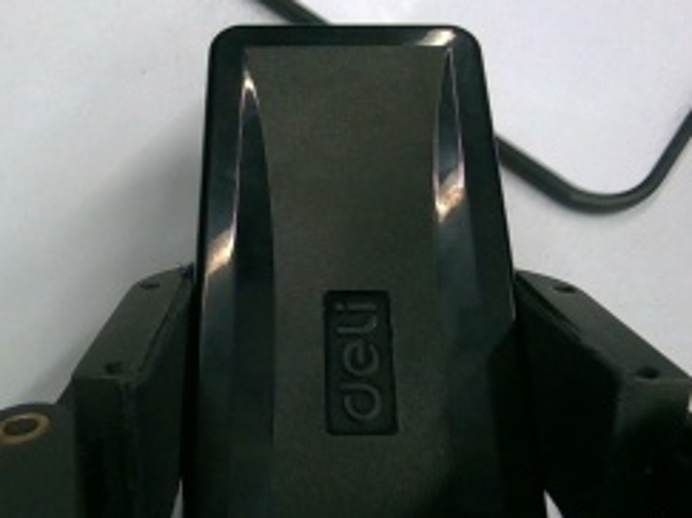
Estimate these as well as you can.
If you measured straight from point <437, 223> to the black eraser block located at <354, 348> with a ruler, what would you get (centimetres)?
2.2cm

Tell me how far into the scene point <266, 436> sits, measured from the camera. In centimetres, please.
7.6cm

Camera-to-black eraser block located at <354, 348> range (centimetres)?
8.1cm

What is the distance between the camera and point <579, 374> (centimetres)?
7.5cm

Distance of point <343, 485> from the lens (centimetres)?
7.5cm

